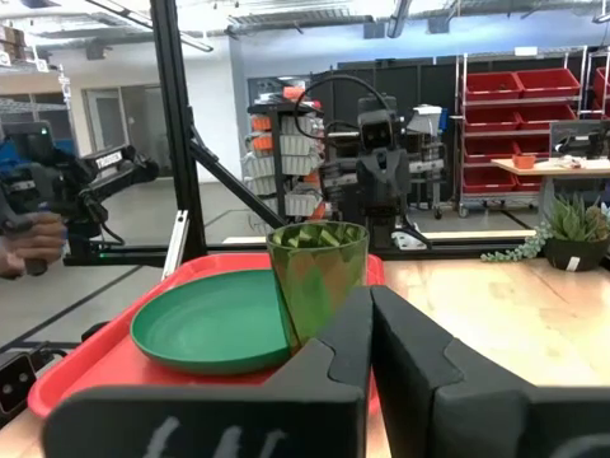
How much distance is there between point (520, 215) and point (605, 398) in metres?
4.503

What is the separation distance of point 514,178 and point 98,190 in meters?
4.246

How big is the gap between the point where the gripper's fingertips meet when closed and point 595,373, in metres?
0.406

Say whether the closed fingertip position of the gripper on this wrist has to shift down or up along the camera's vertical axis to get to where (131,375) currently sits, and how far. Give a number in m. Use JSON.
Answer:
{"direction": "down", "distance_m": 0.137}

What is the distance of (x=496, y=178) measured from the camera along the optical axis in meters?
4.187

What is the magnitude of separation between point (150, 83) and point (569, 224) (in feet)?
17.799

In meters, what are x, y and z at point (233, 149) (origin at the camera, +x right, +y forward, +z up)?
(-0.929, 5.431, 1.034)

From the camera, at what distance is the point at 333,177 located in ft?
1.955

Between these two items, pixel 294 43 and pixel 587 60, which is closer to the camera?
pixel 587 60

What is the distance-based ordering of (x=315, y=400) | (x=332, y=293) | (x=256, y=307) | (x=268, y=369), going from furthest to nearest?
(x=256, y=307)
(x=268, y=369)
(x=332, y=293)
(x=315, y=400)

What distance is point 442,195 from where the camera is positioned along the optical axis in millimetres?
4347

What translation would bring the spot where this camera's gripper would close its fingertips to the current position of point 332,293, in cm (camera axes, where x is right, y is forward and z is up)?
(0.6, 21.8, -3.2)

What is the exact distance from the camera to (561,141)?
249.8 centimetres

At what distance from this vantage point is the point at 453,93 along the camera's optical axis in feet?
13.439

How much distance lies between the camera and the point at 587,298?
0.537 meters

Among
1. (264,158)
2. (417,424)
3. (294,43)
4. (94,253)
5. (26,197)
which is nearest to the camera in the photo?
(417,424)

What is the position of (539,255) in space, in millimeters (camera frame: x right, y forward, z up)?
(410, 695, -46)

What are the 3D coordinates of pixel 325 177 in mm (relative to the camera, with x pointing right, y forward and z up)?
(31, 600, 75)

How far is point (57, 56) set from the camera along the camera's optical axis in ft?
17.160

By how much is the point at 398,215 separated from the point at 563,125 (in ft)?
8.170

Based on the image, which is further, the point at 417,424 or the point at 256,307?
the point at 256,307

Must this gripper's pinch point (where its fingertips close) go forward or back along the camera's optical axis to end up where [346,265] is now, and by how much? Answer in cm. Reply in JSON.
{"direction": "forward", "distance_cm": 21.4}

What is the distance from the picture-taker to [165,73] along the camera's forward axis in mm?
749

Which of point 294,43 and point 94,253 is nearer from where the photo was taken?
point 94,253

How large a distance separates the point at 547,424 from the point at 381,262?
66.1 cm

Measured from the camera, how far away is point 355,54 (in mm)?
5153

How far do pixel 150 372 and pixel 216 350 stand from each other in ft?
0.234
